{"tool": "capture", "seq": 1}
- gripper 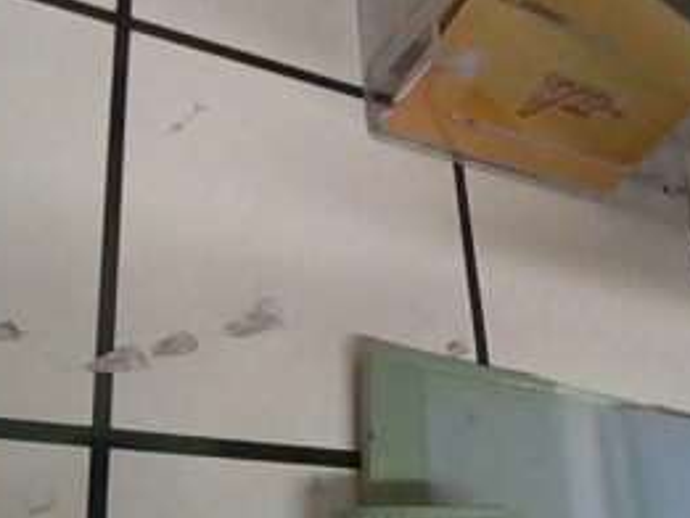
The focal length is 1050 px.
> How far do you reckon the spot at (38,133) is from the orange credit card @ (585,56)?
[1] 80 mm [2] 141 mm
[2] 141 mm
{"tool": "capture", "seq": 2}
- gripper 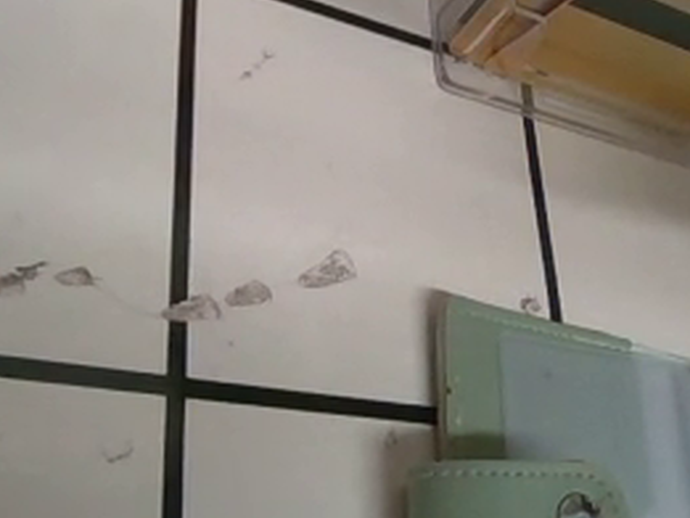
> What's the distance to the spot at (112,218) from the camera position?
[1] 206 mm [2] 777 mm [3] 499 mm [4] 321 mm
[1] 206 mm
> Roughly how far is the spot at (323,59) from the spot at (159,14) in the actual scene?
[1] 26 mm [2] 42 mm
[2] 42 mm
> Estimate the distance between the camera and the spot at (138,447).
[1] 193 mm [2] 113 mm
[1] 193 mm
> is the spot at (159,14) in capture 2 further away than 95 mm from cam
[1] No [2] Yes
[2] Yes
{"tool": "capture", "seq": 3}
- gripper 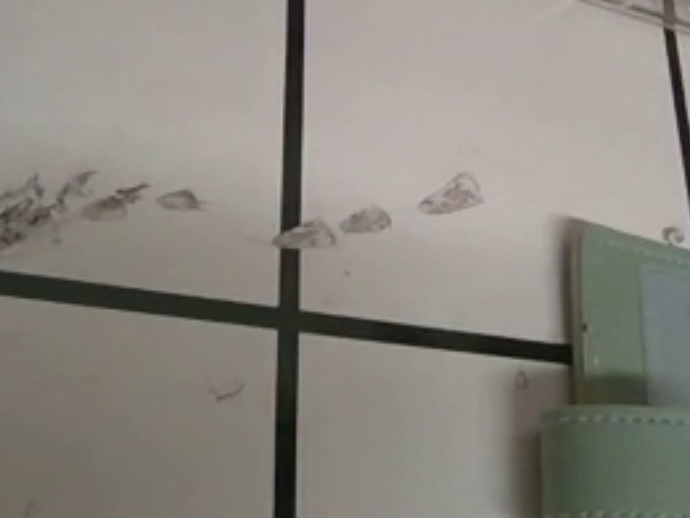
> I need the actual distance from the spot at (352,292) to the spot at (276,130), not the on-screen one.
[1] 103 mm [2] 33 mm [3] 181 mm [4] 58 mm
[2] 33 mm
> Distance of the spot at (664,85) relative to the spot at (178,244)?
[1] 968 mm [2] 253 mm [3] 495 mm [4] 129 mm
[4] 129 mm
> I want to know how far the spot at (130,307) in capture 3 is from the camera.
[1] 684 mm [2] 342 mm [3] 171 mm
[3] 171 mm
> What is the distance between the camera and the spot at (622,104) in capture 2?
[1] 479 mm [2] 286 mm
[2] 286 mm
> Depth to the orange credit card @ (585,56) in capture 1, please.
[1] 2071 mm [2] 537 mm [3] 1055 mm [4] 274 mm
[4] 274 mm
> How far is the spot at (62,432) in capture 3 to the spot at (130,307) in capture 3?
22 mm.
